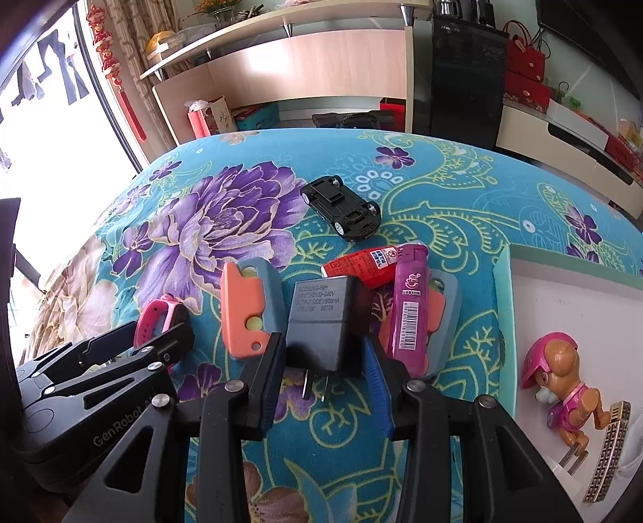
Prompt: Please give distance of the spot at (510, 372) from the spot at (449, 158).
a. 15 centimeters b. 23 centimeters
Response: b.

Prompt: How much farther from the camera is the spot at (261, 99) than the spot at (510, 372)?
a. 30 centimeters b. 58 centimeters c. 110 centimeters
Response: c.

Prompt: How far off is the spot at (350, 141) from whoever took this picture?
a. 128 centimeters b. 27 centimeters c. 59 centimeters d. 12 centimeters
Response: b.

